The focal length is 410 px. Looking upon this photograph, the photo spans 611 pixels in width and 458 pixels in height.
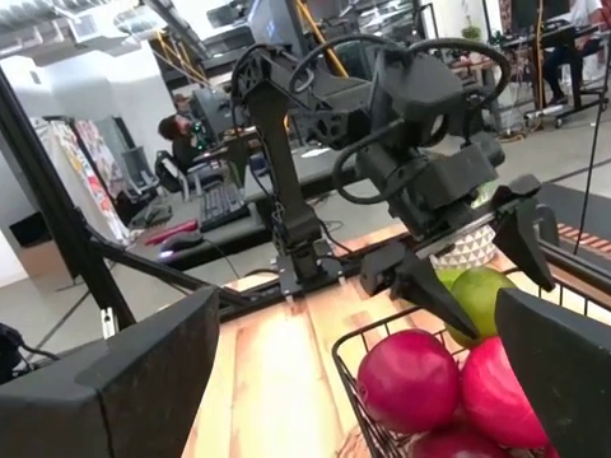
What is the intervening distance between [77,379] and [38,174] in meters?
0.741

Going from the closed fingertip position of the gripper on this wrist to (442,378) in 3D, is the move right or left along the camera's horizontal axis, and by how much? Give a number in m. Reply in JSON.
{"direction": "right", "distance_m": 0.090}

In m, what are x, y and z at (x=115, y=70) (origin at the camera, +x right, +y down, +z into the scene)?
(-2.295, -1.916, 5.118)

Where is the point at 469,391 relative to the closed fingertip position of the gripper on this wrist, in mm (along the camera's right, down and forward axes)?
(110, 105, 202)

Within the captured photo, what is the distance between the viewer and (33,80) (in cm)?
489.3

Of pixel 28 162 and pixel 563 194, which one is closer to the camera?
pixel 28 162

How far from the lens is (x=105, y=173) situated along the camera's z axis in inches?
204.13

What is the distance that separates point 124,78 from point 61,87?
69.8 cm

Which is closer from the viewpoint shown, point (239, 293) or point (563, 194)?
point (239, 293)

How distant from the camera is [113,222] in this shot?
504.6cm

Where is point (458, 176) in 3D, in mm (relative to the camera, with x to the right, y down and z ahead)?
(118, -40, 313)

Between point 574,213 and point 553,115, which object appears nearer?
point 574,213

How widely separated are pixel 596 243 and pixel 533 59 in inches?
104.91

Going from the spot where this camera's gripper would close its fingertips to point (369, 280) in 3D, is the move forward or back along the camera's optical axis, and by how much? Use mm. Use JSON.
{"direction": "forward", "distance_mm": 235}

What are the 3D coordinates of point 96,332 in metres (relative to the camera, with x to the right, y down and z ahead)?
(-1.431, 0.711, 2.895)

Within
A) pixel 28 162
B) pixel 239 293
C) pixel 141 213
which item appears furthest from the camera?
pixel 141 213

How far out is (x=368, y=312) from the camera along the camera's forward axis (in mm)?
674

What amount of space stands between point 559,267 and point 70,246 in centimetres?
79.2

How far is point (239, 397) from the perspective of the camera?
0.580m

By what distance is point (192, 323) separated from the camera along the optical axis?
0.088 metres

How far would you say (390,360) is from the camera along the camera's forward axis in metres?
0.320

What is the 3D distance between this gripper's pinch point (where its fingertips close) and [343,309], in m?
0.613

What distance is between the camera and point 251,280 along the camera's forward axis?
3.024 ft

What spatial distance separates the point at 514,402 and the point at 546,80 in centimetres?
472.2

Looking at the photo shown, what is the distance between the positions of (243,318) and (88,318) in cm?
284.8

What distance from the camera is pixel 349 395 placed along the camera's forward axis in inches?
12.80

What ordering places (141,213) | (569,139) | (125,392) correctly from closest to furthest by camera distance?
(125,392)
(569,139)
(141,213)
